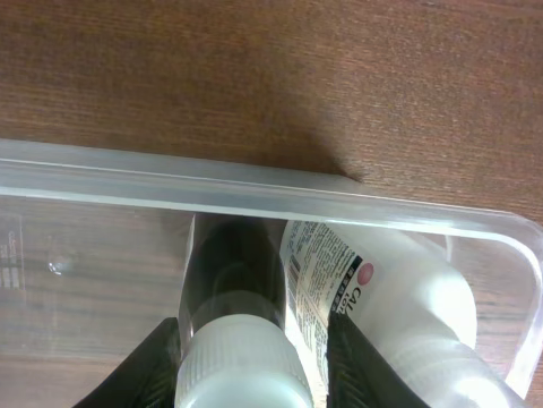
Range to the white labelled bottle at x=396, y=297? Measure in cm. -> approximately 9.6 centimeters
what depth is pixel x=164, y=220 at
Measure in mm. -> approximately 179 millimeters
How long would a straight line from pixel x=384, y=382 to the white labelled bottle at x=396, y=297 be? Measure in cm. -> approximately 3.4 centimeters
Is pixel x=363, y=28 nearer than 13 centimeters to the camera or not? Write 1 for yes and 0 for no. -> 0
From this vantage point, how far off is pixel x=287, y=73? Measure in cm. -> approximately 16.9 centimeters
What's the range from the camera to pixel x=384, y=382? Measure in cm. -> approximately 6.5 centimeters
